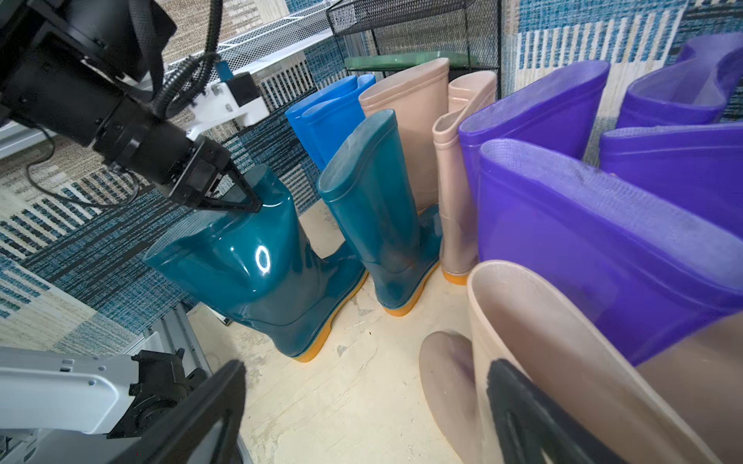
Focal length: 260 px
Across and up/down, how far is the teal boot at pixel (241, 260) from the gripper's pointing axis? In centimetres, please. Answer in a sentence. Aligning the claw with the teal boot at pixel (241, 260) in the tool frame takes 15.7 centimeters left and 8.6 centimeters down.
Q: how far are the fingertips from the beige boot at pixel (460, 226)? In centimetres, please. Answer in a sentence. Distance from the claw tips to the beige boot at pixel (460, 226) is estimated at 30.0 centimeters.
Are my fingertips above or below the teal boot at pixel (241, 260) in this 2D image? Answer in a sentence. The fingertips appear below the teal boot at pixel (241, 260) in the 2D image.
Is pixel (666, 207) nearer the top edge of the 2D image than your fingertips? Yes.
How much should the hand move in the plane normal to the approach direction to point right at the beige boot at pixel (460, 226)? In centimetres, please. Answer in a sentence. The in-plane displacement from the gripper axis to the beige boot at pixel (460, 226) amounts to 12.6 centimeters right and 6.9 centimeters down.
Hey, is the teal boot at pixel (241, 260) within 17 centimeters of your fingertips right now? No
